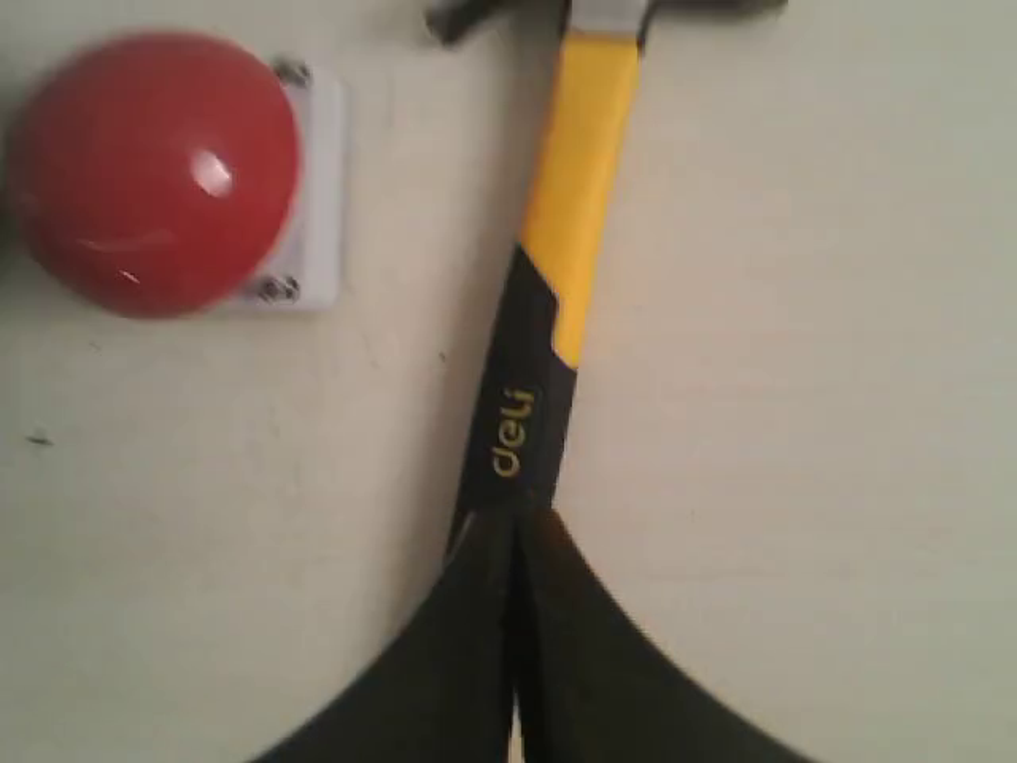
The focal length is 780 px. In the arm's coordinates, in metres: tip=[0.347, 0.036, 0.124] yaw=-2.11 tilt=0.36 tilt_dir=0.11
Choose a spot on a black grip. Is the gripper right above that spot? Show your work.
Black grip: pixel (518, 431)
Going straight down, the gripper lands at: (599, 422)
Gap right in the picture: about -0.023 m
Gap up in the picture: about 0.000 m
Picture right, in the arm's axes = (cos(yaw), sin(yaw)) = (cos(-2.11), sin(-2.11)) = (-0.513, -0.858)
Picture up, in the arm's axes = (-sin(yaw), cos(yaw)) = (0.858, -0.513)
Move = gap right * picture right + gap up * picture up = -0.023 * (-0.513, -0.858) + 0.000 * (0.858, -0.513) = (0.012, 0.020) m
Target = tip + move = (0.347, 0.036) + (0.012, 0.020) = (0.359, 0.056) m
Distance to move = sqrt(0.012^2 + 0.020^2) = 0.023 m
Lined up (within 0.02 m)? 0.023 >= 0.02, so no
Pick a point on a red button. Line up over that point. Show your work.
Red button: pixel (154, 174)
Going straight down, the gripper lands at: (599, 422)
Gap right in the picture: about -0.124 m
Gap up in the picture: about 0.075 m
Picture right, in the arm's axes = (cos(yaw), sin(yaw)) = (cos(-2.11), sin(-2.11)) = (-0.513, -0.858)
Picture up, in the arm's axes = (-sin(yaw), cos(yaw)) = (0.858, -0.513)
Move = gap right * picture right + gap up * picture up = -0.124 * (-0.513, -0.858) + 0.075 * (0.858, -0.513) = (0.128, 0.068) m
Target = tip + move = (0.347, 0.036) + (0.128, 0.068) = (0.475, 0.104) m
Distance to move = sqrt(0.128^2 + 0.068^2) = 0.145 m
Lined up before moving (within 0.02 m)? 0.145 >= 0.02, so no
